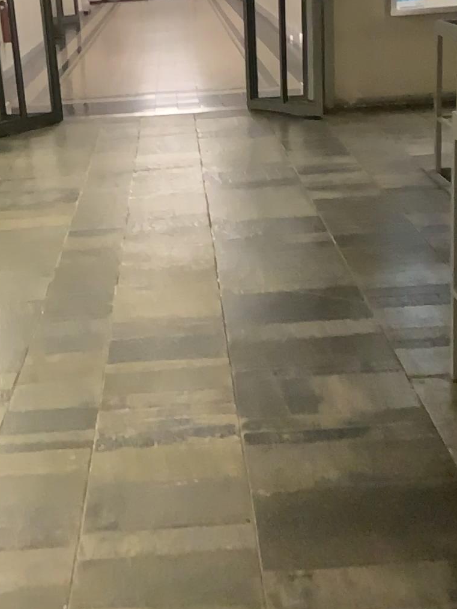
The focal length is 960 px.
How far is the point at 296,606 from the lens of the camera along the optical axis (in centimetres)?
223

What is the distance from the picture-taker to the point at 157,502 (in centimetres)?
263

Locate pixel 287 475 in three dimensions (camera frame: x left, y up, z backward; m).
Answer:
(-0.16, -0.47, -2.73)

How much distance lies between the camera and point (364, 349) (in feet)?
11.4

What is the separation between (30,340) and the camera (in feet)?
12.0

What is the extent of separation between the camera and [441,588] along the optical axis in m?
2.28

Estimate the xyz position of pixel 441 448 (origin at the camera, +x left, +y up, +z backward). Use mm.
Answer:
(-608, -410, -2838)

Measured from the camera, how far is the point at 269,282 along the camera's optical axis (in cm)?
411

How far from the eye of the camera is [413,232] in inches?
184

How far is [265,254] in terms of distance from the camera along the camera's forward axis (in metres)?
4.42

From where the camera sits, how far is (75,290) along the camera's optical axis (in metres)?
4.10
